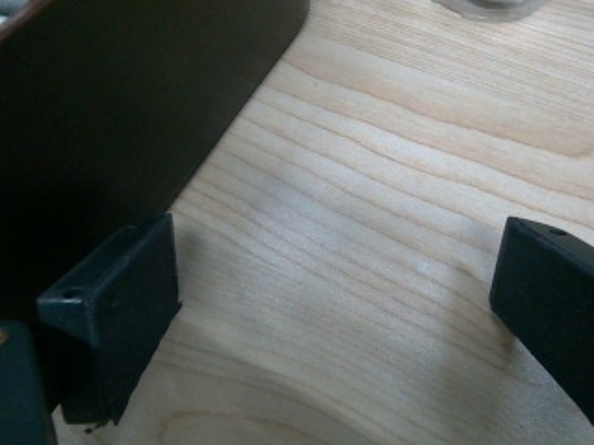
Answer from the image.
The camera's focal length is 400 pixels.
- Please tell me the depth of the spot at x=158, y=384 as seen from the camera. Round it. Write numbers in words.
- Nine centimetres
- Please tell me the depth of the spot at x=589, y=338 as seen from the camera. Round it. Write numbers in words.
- Six centimetres
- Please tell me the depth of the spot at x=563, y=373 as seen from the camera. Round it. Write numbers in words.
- Seven centimetres
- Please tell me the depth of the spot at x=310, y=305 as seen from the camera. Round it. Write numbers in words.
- Ten centimetres
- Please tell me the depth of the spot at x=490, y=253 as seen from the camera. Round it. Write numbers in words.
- Eleven centimetres
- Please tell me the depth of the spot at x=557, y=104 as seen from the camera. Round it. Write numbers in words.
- Thirteen centimetres
